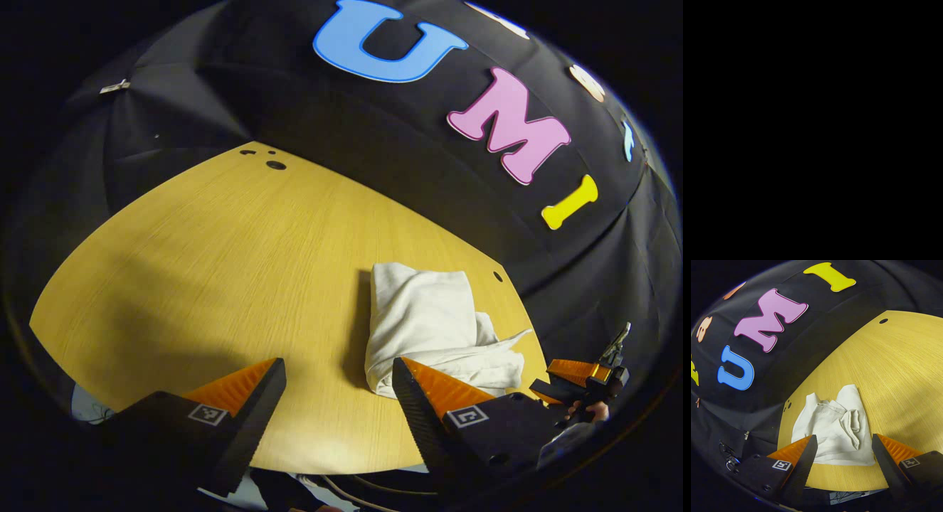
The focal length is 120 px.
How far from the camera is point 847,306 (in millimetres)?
466

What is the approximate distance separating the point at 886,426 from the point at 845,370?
32.7cm

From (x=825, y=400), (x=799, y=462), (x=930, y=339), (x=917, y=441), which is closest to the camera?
(x=799, y=462)

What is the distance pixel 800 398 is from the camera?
719mm

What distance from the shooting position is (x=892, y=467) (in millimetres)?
53

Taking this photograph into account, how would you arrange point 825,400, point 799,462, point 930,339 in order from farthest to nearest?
point 825,400 → point 930,339 → point 799,462

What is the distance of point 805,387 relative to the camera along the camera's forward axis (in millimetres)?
755

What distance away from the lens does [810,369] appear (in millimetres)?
756

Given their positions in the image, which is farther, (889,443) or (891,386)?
(891,386)

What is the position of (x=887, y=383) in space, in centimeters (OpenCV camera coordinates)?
(18.3, -0.8, 25.1)

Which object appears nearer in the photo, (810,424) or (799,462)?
(799,462)

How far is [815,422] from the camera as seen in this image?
0.25 metres

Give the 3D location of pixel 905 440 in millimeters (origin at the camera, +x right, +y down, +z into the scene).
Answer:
(161, 122, 138)

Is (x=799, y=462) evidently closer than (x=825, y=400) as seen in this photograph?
Yes

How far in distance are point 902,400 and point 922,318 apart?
16.35 inches

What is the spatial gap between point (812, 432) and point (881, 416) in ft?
0.57

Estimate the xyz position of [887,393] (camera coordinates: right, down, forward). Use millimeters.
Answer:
(172, 20, 238)

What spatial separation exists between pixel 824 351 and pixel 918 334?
0.54m

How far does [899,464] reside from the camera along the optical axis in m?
0.05

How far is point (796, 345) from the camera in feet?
2.01

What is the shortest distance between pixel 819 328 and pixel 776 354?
30.4cm

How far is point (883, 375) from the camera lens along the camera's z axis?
0.908 ft

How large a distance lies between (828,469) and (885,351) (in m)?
0.48
